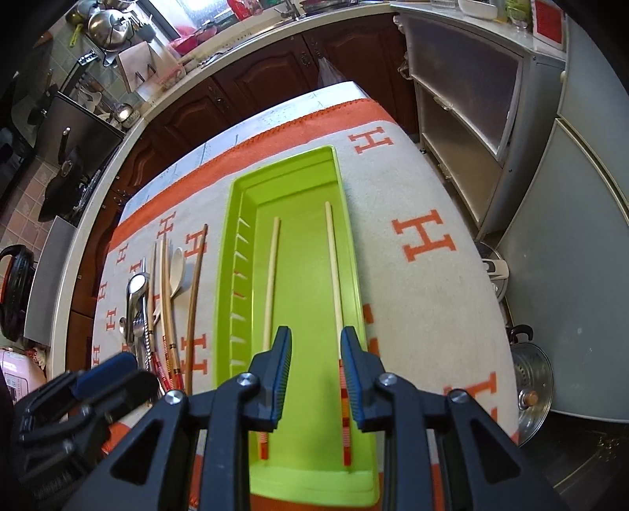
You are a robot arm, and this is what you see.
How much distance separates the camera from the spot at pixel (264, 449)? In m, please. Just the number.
0.166

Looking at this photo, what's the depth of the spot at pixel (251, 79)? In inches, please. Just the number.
26.6

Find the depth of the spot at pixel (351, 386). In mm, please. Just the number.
87

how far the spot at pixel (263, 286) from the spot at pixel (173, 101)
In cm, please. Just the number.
96.1

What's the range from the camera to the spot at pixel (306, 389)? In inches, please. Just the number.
7.0

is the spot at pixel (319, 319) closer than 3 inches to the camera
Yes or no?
no

